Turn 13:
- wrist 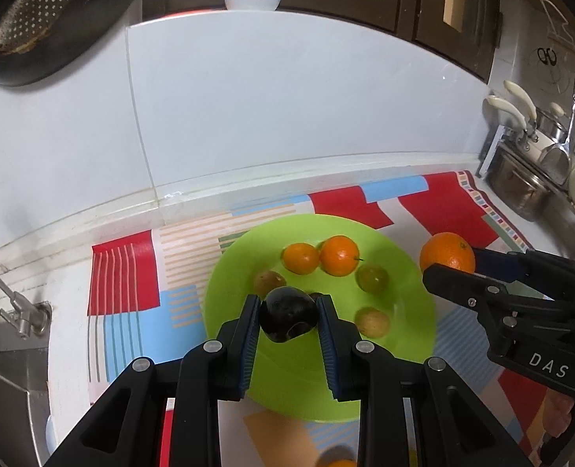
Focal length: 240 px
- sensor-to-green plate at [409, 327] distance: 191 millimeters
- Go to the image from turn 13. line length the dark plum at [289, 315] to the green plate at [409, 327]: 151 millimeters
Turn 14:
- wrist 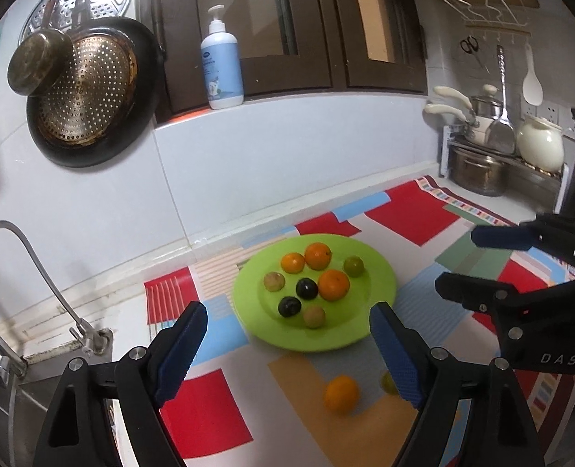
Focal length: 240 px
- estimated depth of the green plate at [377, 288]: 292 millimeters
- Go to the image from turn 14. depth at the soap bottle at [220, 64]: 288 millimeters
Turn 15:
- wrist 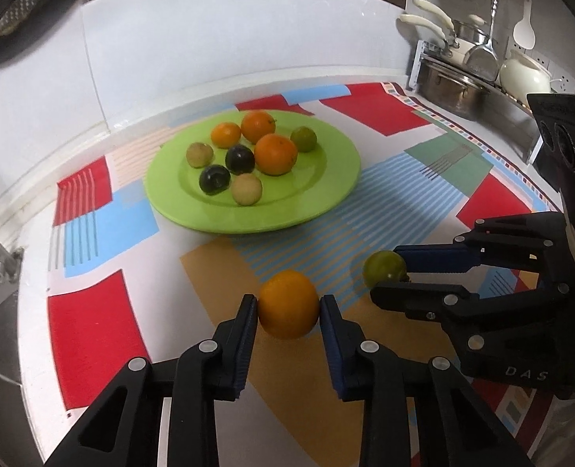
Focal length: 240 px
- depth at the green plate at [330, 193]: 194 millimeters
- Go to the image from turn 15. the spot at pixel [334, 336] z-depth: 85 millimeters
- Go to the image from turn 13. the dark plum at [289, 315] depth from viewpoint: 102 millimeters
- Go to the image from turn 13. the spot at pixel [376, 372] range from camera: 63 millimeters
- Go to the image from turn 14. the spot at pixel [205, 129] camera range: 322 millimeters
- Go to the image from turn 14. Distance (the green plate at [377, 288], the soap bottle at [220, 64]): 392 millimeters
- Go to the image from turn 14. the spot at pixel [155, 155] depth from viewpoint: 303 millimeters
